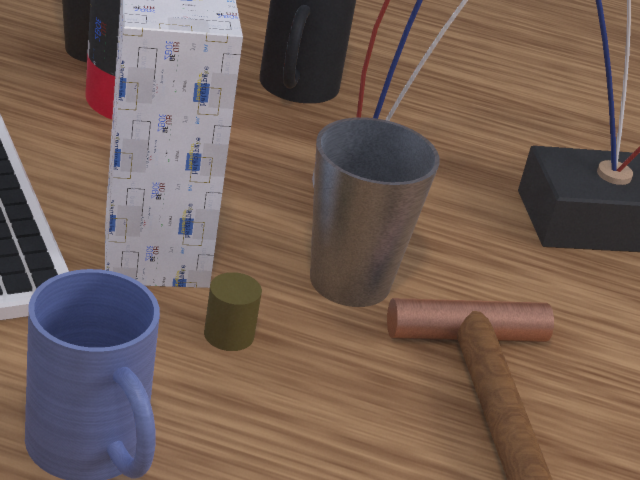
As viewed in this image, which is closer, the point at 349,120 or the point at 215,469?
the point at 215,469

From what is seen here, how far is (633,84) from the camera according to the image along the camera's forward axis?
1225 millimetres

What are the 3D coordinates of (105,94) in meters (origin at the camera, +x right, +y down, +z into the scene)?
(-0.172, -0.117, 1.014)

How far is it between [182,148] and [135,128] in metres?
0.033

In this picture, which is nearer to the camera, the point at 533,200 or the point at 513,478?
the point at 513,478

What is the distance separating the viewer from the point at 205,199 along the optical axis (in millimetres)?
821

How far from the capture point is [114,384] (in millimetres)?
669

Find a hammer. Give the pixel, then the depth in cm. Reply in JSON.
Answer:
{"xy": [486, 363], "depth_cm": 80.8}

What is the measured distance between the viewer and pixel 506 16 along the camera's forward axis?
4.292 ft

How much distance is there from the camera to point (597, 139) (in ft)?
3.686

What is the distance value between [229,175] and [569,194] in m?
0.260

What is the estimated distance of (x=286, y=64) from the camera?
1034 mm

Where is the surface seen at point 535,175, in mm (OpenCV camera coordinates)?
(169, -50, 990)

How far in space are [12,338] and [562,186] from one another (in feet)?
1.387

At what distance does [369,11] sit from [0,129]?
1.468 feet

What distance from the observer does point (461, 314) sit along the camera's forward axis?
84.5 cm

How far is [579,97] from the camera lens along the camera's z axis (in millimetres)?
1185

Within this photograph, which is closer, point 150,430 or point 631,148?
point 150,430
